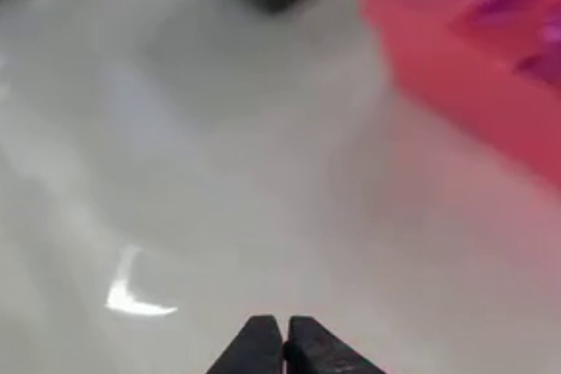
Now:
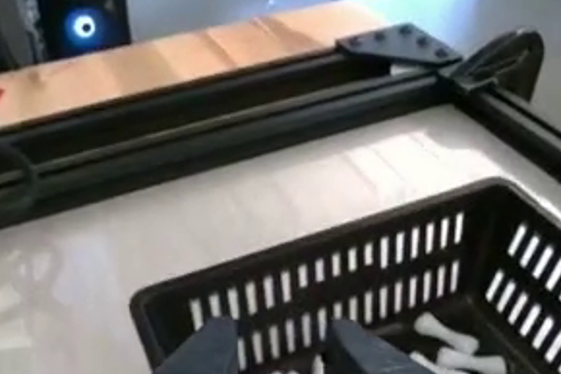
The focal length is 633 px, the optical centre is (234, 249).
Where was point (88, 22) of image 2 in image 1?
out of view
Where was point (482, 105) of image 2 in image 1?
out of view
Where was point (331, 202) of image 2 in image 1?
out of view
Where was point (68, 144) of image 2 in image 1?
out of view
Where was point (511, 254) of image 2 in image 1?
out of view
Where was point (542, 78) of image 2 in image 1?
out of view
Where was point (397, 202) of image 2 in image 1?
out of view
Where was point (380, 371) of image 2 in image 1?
on the gripper
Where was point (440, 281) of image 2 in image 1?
out of view
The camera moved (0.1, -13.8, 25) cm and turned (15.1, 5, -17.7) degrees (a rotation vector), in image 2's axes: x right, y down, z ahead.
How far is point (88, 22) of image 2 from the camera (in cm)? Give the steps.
Match in image 1: out of view, so can't triangulate
Estimated depth ≈ 166.4 cm
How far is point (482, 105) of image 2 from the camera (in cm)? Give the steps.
Match in image 1: out of view, so can't triangulate
Estimated depth ≈ 36.9 cm
